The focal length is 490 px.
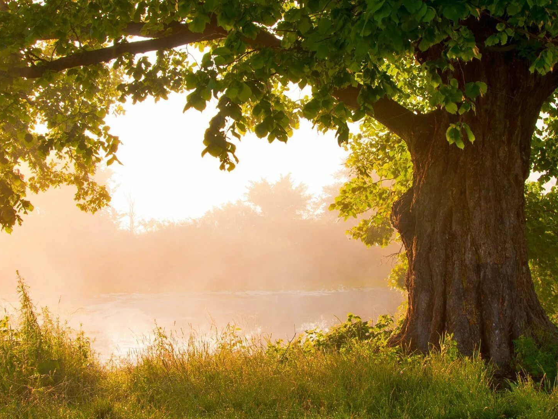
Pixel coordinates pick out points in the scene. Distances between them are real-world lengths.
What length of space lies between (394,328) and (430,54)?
4.06 meters

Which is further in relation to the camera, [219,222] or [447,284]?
[219,222]

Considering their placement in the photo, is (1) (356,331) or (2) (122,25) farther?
(1) (356,331)

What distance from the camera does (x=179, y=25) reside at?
6.42 meters

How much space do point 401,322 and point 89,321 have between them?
1666 cm

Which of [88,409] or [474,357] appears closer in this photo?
[88,409]

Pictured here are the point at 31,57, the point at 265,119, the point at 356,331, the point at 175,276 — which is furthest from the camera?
the point at 175,276

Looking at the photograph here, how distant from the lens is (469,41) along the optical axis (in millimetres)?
4063

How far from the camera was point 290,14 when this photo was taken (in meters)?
4.00

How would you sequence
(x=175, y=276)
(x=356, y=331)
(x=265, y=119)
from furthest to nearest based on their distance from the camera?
(x=175, y=276) → (x=356, y=331) → (x=265, y=119)

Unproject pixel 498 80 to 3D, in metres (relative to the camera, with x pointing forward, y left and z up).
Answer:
(6.38, -2.87, 1.68)

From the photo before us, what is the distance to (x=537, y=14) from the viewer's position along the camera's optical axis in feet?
12.9

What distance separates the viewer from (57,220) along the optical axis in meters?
43.7

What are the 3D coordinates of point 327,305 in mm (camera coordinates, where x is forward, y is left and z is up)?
(25488, -2538, -5005)

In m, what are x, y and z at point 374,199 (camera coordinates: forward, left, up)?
(11.32, -2.21, 0.23)

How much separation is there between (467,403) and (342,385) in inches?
44.9

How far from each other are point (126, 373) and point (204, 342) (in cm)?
100

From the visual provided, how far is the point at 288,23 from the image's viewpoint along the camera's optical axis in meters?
4.34

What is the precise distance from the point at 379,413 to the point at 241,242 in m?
33.7

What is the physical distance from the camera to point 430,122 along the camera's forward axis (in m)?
6.90

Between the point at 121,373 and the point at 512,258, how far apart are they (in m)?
5.09

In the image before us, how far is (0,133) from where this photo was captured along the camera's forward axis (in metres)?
8.24

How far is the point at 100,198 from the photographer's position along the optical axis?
9783 millimetres
